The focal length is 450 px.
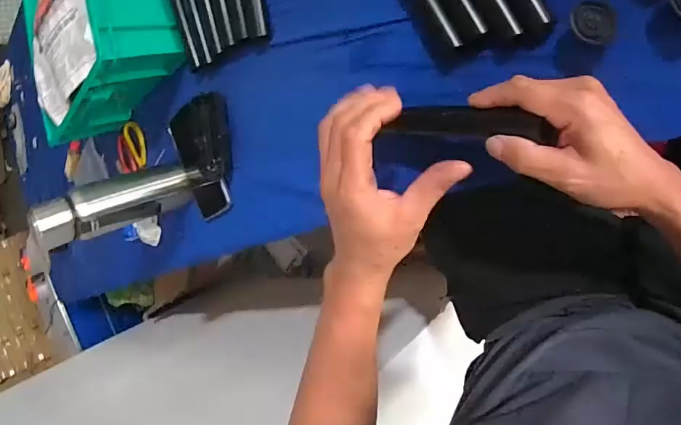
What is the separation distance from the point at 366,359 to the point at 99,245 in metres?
0.789

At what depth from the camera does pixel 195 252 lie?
2.248 feet

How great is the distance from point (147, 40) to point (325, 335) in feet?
1.400

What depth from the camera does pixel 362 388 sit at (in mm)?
365

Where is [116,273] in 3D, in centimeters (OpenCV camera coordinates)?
(-49.7, 13.0, 89.0)

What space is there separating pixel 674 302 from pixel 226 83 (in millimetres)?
564

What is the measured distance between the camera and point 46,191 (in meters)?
1.185

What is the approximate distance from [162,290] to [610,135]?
4.388 ft

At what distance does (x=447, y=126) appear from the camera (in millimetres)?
382

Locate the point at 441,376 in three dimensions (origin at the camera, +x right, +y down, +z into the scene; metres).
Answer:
(0.193, 0.311, 0.789)

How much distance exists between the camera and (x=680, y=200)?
0.234 metres

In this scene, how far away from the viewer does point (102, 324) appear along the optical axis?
54.34 inches

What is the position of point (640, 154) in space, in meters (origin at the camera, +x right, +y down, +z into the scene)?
(0.196, -0.042, 0.242)

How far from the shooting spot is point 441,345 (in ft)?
2.723

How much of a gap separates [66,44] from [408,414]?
0.816 m

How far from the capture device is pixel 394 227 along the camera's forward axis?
32.1cm

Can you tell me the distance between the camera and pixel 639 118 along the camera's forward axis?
27.3cm
